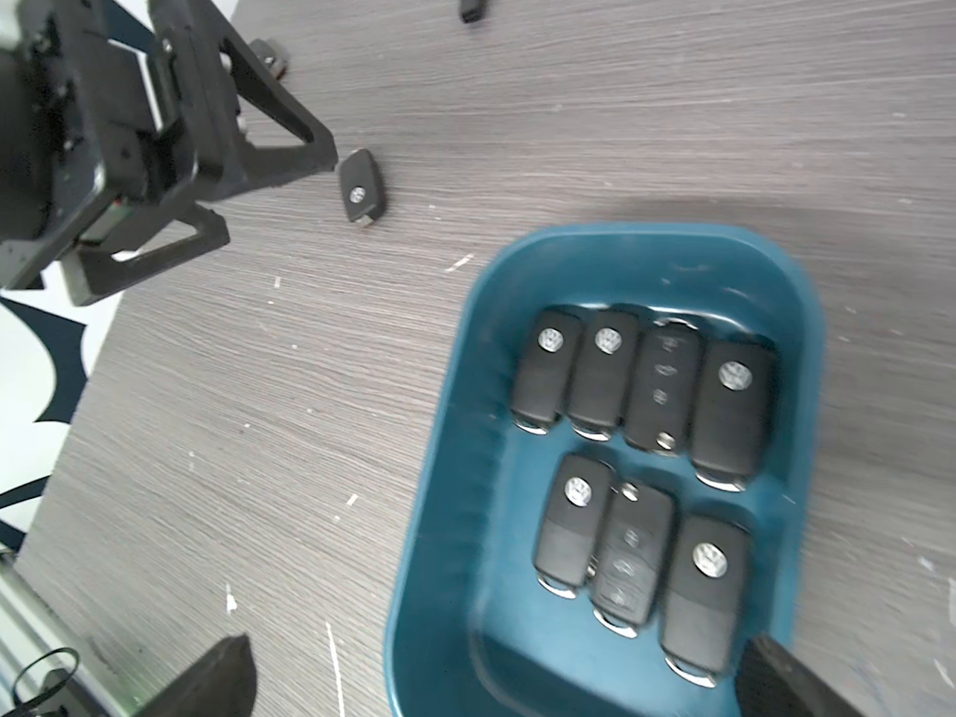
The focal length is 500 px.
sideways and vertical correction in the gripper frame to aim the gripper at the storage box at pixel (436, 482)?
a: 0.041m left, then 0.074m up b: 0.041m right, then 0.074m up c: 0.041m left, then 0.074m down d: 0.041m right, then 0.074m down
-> c
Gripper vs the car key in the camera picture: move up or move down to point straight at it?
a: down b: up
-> b
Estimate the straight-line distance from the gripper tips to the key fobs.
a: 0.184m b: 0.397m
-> a
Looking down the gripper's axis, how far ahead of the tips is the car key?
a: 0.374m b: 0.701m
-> a
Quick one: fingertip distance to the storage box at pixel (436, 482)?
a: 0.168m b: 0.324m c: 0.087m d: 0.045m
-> a
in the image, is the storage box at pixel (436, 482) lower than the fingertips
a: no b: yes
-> a
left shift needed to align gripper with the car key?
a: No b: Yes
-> b
